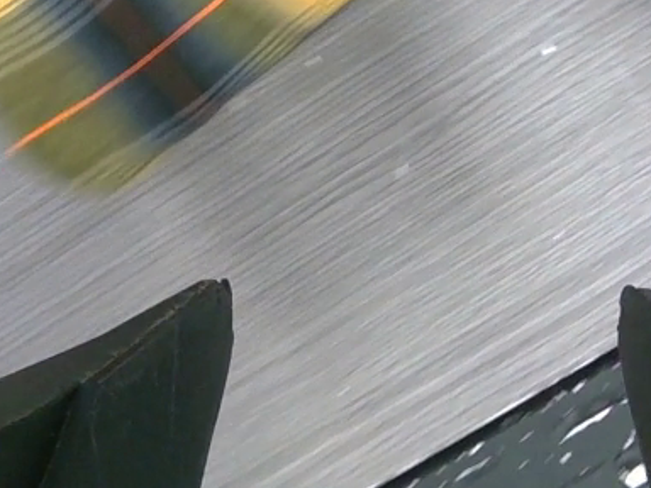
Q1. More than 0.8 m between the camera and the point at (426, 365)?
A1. no

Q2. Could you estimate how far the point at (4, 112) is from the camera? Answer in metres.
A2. 0.308

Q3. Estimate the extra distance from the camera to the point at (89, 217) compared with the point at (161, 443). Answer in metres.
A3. 0.198

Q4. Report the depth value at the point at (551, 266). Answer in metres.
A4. 0.306

